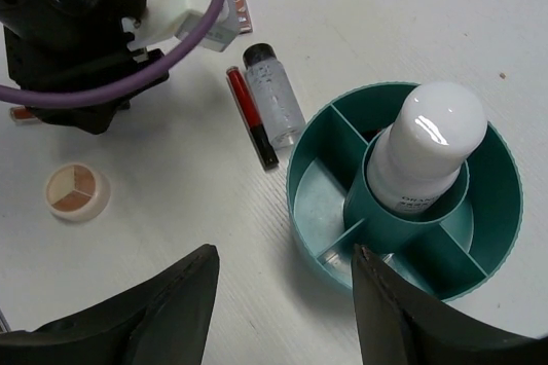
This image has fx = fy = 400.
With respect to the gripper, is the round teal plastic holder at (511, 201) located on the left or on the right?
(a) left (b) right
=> b
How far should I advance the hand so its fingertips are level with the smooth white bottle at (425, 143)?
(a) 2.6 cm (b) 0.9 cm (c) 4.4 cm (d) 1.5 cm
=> c
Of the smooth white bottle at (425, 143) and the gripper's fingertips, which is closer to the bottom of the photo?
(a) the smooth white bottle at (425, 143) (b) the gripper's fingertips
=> b
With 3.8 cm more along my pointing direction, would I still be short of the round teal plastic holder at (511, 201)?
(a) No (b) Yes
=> b
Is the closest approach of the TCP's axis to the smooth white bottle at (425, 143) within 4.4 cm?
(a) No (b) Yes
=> a
